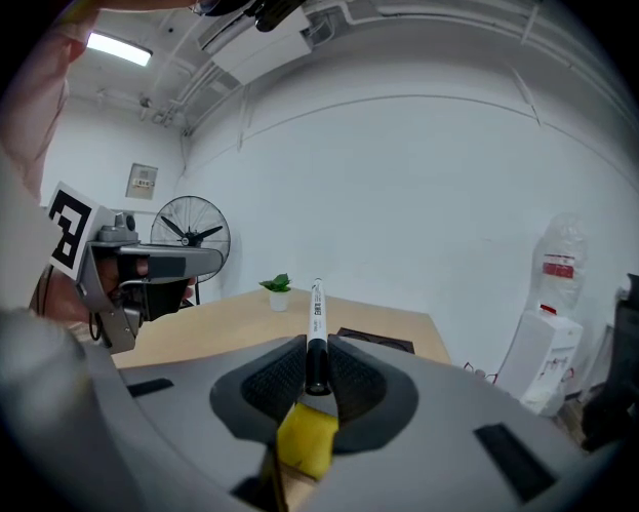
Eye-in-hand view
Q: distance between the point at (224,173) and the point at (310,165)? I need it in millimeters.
Estimated: 1096 mm.
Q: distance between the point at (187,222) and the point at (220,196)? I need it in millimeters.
Estimated: 505 mm.
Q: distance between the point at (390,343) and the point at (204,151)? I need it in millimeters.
Estimated: 2822 mm.
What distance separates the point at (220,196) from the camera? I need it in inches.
The point at (220,196) sits about 56.4 in away.
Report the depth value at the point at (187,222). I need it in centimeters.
Roughly 107.0 cm from the viewpoint.
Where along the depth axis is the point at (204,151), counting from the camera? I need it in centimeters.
Close to 166.3 cm.
